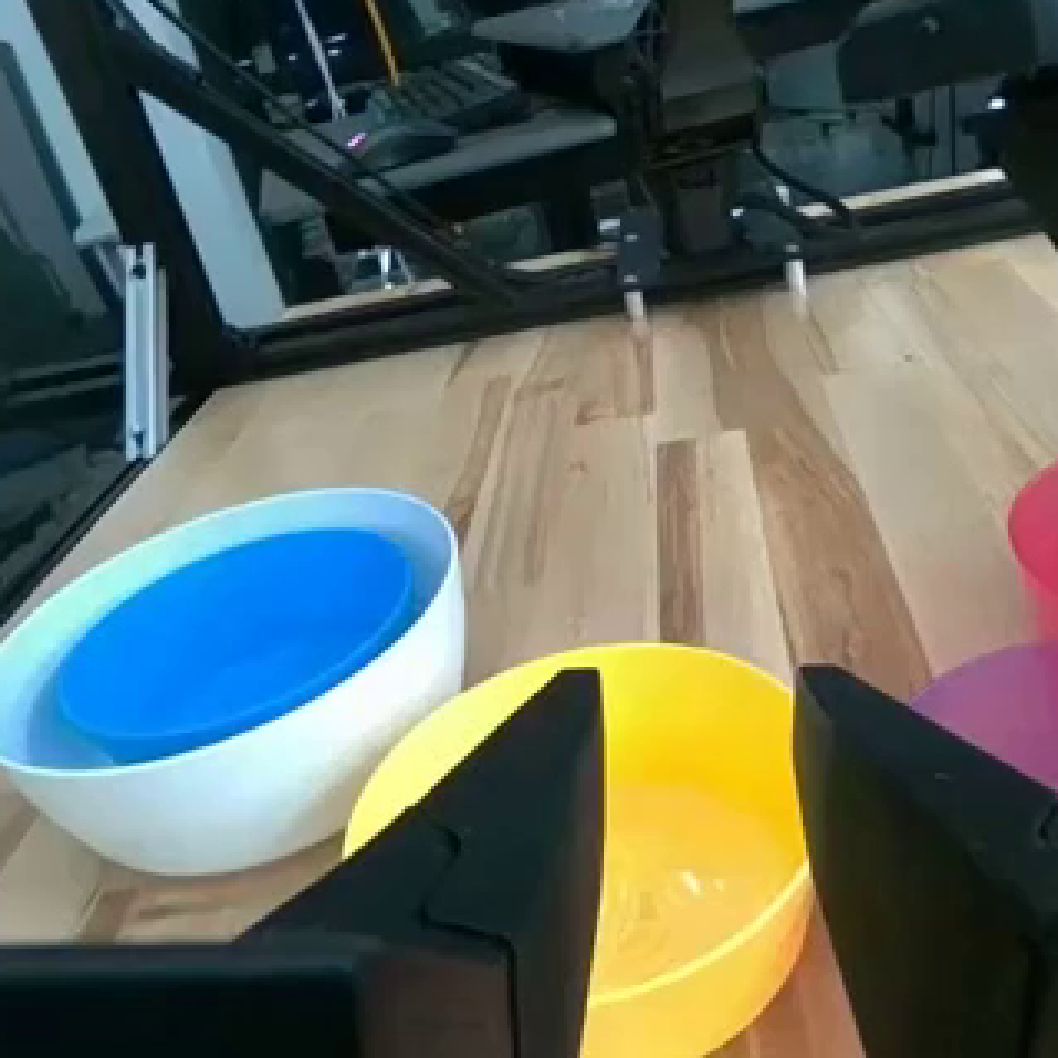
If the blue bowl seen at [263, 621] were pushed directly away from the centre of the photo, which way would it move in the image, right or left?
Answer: Left
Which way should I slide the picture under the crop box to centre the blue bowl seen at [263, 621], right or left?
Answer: Right
